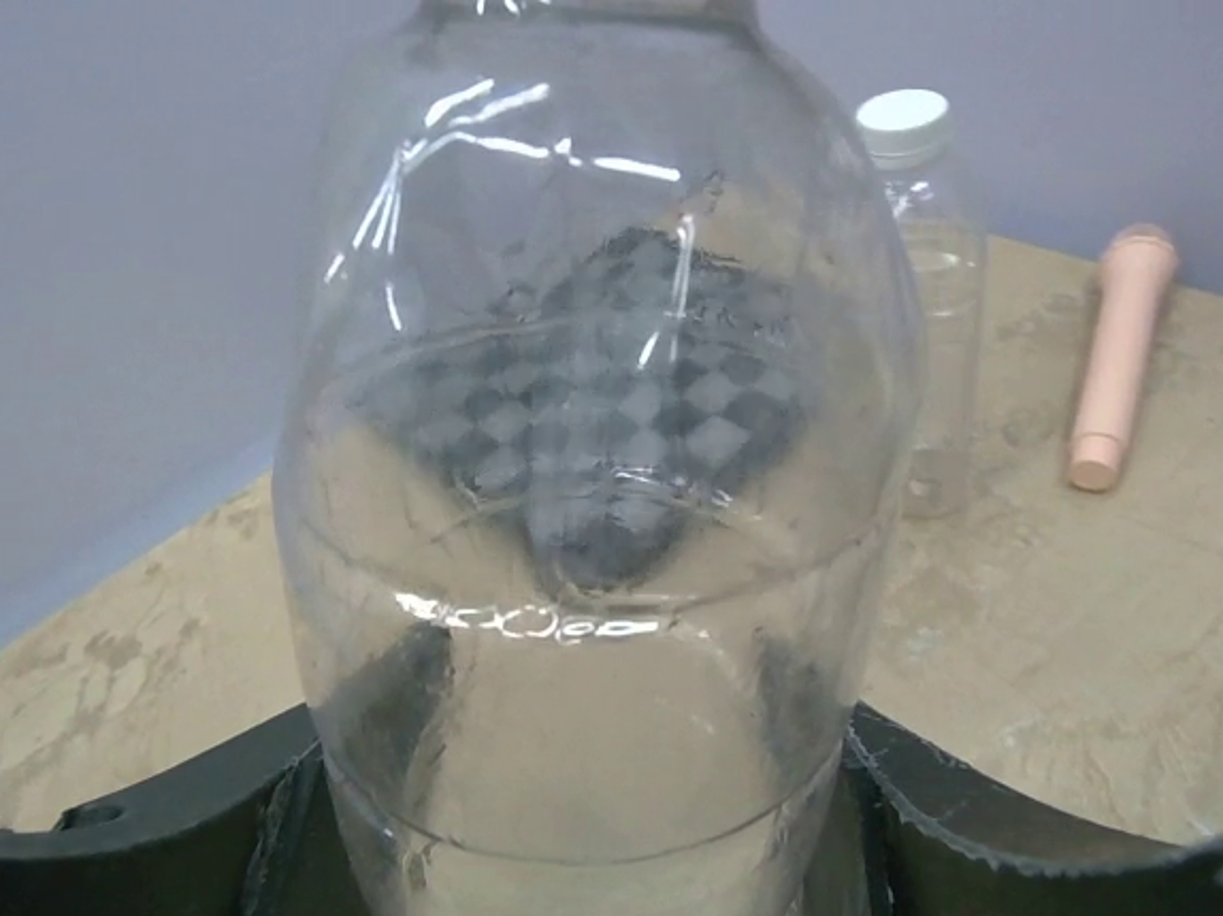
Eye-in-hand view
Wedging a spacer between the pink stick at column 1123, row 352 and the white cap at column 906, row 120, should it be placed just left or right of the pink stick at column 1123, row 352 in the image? left
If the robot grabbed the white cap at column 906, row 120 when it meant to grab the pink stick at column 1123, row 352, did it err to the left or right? left
